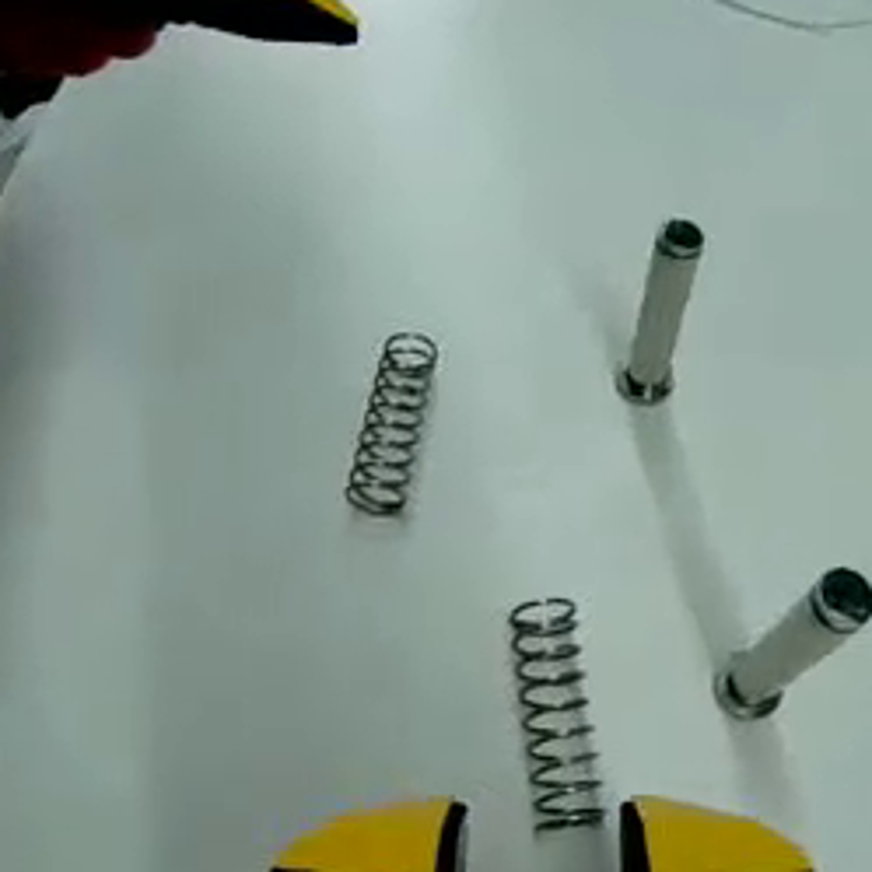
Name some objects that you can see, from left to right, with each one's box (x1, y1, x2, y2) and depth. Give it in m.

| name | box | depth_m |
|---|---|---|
| metal spring | [343, 333, 441, 515] | 0.199 |
| metal spring | [508, 599, 606, 833] | 0.162 |
| metal rod | [616, 217, 704, 406] | 0.204 |

